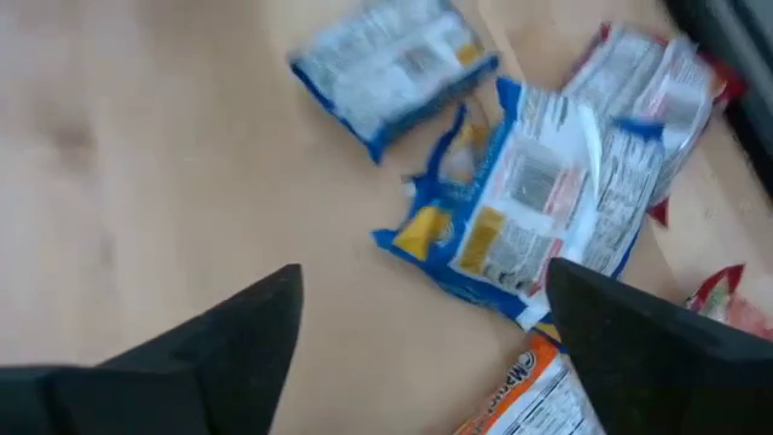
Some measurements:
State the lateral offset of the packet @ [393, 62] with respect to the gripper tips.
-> left 0.3 inches
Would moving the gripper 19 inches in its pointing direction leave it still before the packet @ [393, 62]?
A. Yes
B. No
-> B.
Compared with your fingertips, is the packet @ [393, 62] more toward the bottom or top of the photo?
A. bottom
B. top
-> B.
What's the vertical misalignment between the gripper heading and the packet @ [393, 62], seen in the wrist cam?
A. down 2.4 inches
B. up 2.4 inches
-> B.
